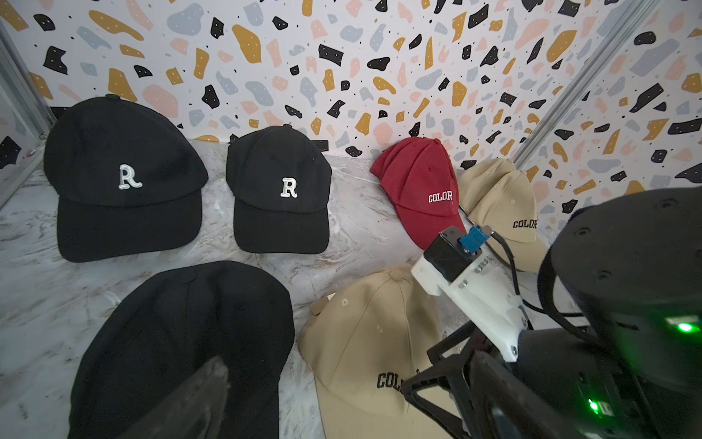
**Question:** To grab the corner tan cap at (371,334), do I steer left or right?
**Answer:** right

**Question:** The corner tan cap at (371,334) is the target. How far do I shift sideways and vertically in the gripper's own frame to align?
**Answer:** right by 1.1 in, then down by 5.0 in

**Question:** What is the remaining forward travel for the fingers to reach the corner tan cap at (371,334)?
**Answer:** 4.9 in

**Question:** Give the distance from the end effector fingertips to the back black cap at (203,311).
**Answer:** 7.6 in

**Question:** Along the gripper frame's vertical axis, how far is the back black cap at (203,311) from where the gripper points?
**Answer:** down by 3.3 in

